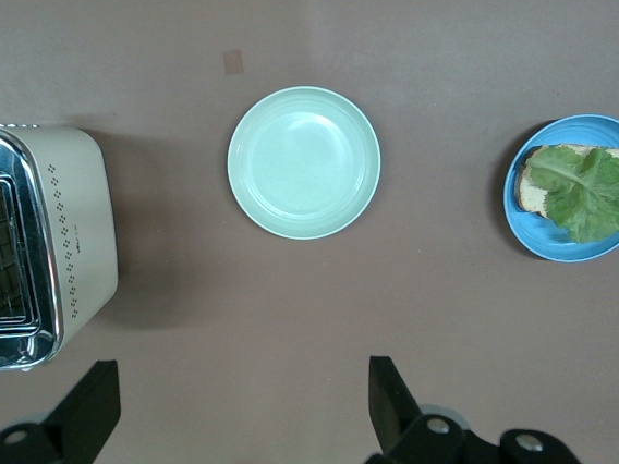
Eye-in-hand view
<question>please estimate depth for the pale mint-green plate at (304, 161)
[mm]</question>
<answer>about 567 mm</answer>
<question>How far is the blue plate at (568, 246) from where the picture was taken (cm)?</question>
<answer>about 58.3 cm</answer>
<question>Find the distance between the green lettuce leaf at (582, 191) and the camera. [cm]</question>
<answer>about 53.8 cm</answer>
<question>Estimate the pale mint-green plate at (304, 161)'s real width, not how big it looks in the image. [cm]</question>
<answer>about 20.2 cm</answer>
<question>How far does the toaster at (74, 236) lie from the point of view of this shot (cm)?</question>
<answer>about 46.0 cm</answer>
